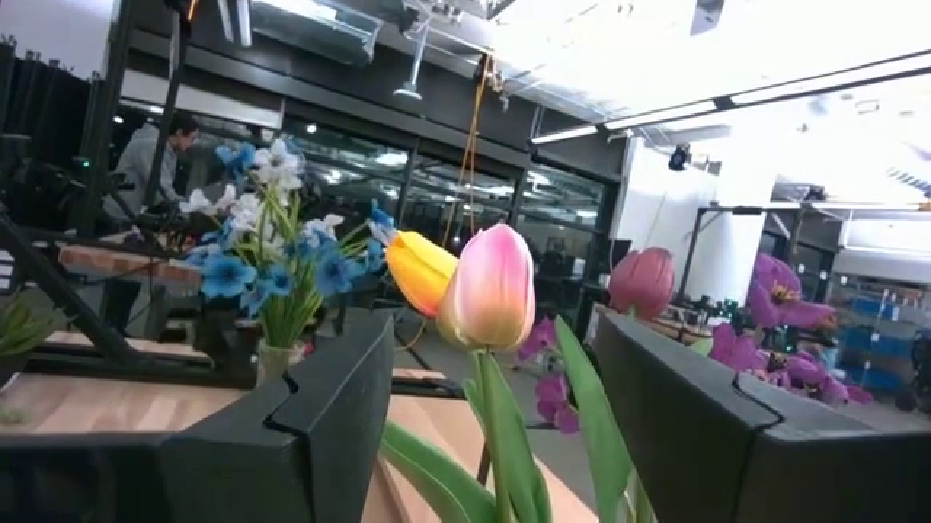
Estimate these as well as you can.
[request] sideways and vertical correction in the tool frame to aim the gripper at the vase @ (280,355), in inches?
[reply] left: 7.7 in, down: 8.0 in
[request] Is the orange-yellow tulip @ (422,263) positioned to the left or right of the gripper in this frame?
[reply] left
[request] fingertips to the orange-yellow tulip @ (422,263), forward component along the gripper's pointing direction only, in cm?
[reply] 12.2 cm
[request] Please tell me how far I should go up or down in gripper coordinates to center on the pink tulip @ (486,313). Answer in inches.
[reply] down: 0.8 in
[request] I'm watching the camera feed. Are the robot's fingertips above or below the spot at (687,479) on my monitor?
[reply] above
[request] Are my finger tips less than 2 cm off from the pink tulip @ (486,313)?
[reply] no
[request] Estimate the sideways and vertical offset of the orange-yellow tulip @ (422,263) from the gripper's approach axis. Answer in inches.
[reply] left: 1.2 in, down: 1.2 in
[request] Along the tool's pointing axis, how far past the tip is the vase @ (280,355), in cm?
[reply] 31.4 cm
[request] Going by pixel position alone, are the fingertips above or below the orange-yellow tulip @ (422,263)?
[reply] below
